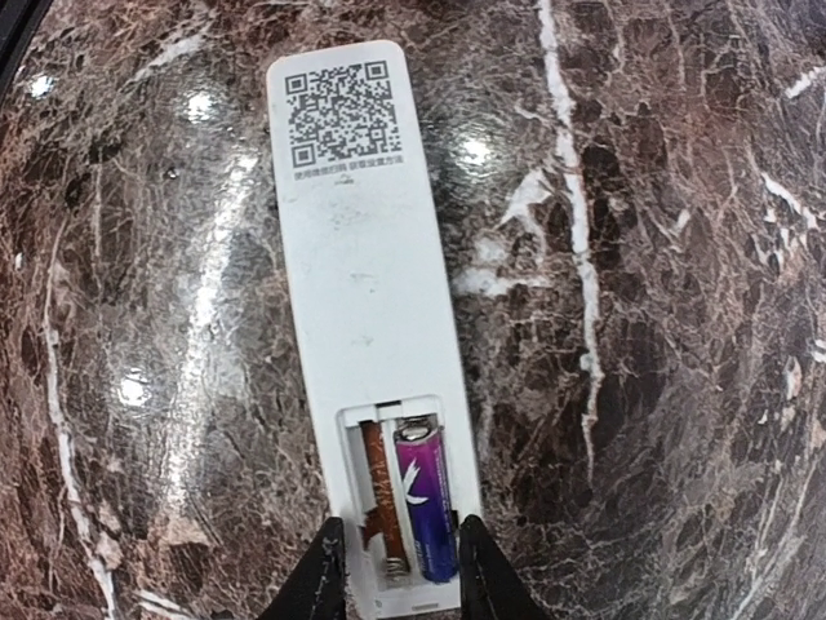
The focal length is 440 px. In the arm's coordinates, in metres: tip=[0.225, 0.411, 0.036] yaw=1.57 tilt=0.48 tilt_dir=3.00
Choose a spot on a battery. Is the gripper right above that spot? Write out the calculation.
Battery: pixel (420, 451)
Going straight down, the gripper lands at: (401, 528)
Error right in the picture ≈ 0.004 m
Error up in the picture ≈ 0.020 m
Picture right, in the arm's axes = (cos(yaw), sin(yaw)) = (cos(1.57), sin(1.57)) = (0.001, 1.000)
Picture up, in the arm's axes = (-sin(yaw), cos(yaw)) = (-1.000, 0.001)
Move = error right × picture right + error up × picture up = 0.004 × (0.001, 1.000) + 0.020 × (-1.000, 0.001) = (-0.020, 0.004) m
Target = tip + move = (0.225, 0.411) + (-0.020, 0.004) = (0.205, 0.415) m
Length of the move = √((-0.020)² + 0.004²) = 0.02040 m
Lined up (within 0.02 m)? 0.02040 ≥ 0.02, so no
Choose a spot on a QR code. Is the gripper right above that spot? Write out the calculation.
QR code: pixel (342, 110)
Going straight down, the gripper lands at: (401, 528)
Error right in the picture ≈ -0.014 m
Error up in the picture ≈ 0.100 m
Picture right, in the arm's axes = (cos(yaw), sin(yaw)) = (cos(1.57), sin(1.57)) = (0.001, 1.000)
Picture up, in the arm's axes = (-sin(yaw), cos(yaw)) = (-1.000, 0.001)
Move = error right × picture right + error up × picture up = -0.014 × (0.001, 1.000) + 0.100 × (-1.000, 0.001) = (-0.100, -0.014) m
Target = tip + move = (0.225, 0.411) + (-0.100, -0.014) = (0.125, 0.397) m
Length of the move = √((-0.100)² + (-0.014)²) = 0.101 m
Lined up (within 0.02 m)? 0.101 ≥ 0.02, so no
